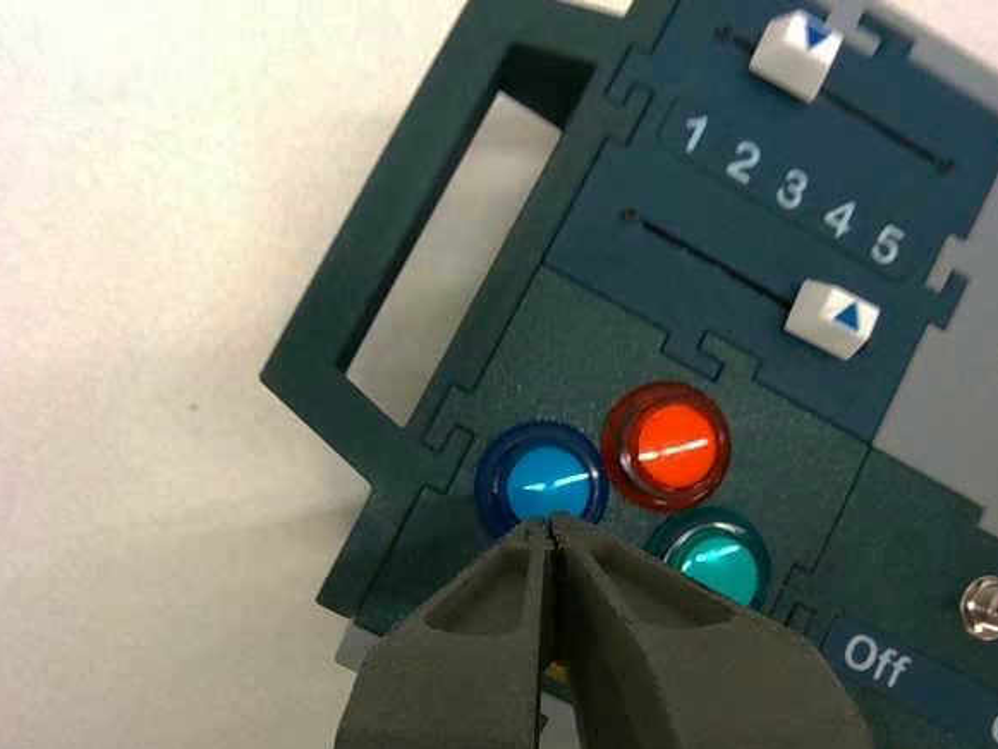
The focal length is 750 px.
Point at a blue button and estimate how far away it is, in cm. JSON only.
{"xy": [547, 483], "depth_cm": 17.6}
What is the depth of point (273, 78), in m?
0.265
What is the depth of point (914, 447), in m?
0.197
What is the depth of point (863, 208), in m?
0.197
